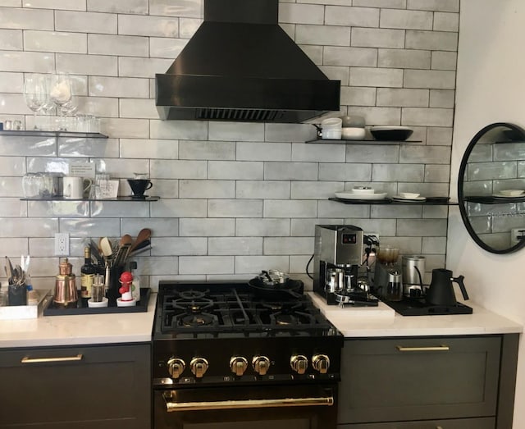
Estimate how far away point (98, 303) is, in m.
2.39
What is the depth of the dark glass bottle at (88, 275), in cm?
249.0
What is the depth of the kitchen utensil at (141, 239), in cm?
262.3
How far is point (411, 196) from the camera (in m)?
2.68
